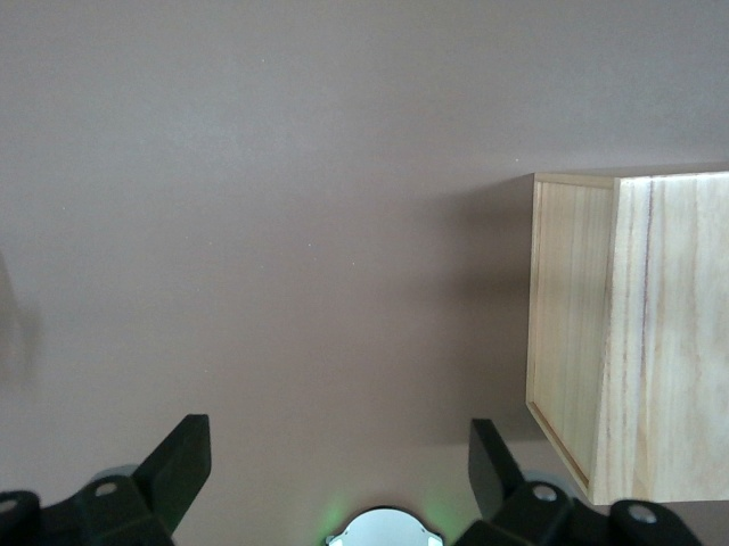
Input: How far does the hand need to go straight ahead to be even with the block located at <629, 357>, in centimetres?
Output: The block located at <629, 357> is 25.9 cm ahead.
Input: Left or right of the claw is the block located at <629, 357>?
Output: Right, that's it.
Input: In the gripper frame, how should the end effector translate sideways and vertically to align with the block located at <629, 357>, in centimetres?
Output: Shift 26.3 cm to the right and 3.8 cm down.
